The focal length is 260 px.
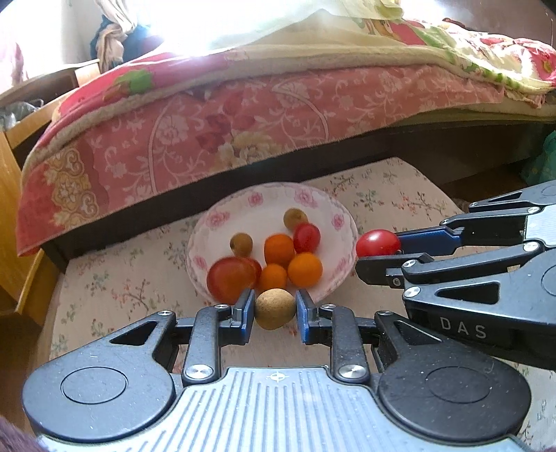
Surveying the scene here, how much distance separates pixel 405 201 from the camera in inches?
12.81

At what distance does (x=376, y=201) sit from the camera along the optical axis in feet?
1.090

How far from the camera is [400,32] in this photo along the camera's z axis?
0.484 metres

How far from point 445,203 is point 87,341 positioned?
0.498 metres

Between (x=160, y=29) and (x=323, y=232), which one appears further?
(x=160, y=29)

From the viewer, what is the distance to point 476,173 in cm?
51.9

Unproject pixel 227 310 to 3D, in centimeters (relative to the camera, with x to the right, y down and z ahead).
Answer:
(-2.2, 3.3, 11.0)

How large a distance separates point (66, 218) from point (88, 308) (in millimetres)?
133

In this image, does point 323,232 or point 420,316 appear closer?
point 420,316

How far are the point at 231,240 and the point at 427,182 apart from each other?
0.990ft

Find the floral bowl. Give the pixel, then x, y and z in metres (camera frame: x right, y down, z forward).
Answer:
(342, 223), at (0.072, -0.013, 0.279)

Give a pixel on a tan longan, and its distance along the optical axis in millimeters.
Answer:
(275, 308), 137 millimeters

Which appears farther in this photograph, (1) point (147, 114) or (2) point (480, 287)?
(1) point (147, 114)

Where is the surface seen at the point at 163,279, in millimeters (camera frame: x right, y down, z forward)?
(-134, 53, 285)

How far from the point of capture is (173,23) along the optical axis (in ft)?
5.557

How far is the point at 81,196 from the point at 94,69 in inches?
54.73

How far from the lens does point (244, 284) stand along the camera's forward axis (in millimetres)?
215

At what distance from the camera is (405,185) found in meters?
0.346

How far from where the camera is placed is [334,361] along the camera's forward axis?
6.7 centimetres
